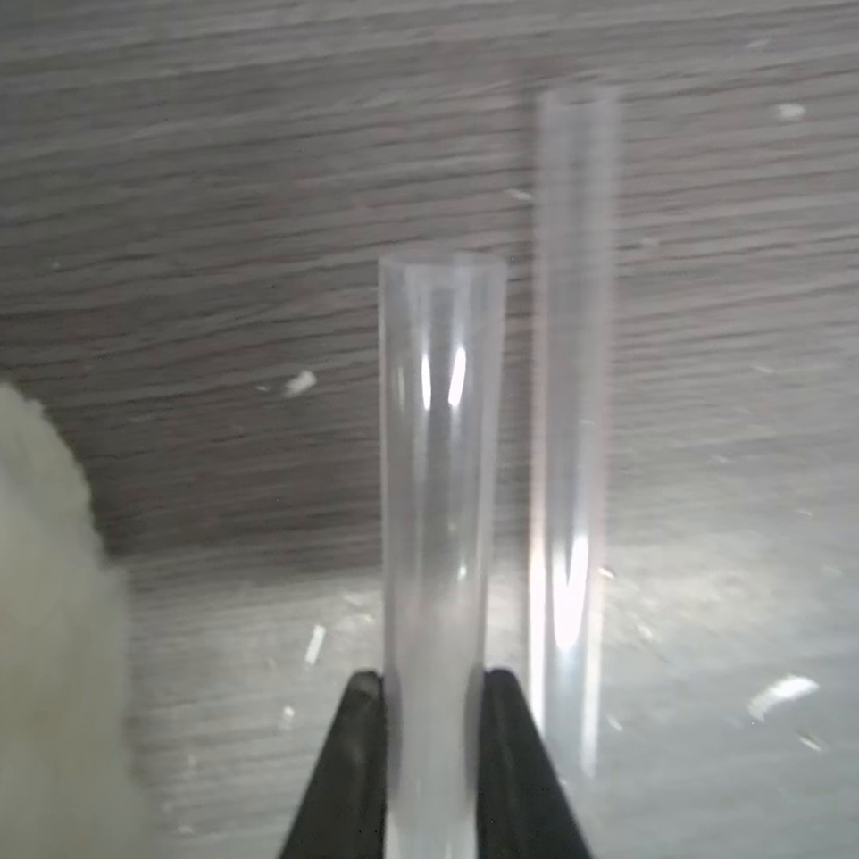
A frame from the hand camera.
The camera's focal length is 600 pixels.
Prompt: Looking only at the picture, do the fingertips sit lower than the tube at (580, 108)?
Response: Yes

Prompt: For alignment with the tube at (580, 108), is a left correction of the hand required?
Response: No

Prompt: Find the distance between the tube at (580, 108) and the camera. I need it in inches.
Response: ~5.0 inches

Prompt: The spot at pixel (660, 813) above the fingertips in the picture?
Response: No

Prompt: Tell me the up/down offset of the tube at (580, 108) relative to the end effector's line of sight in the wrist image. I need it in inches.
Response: Up: 3.0 inches

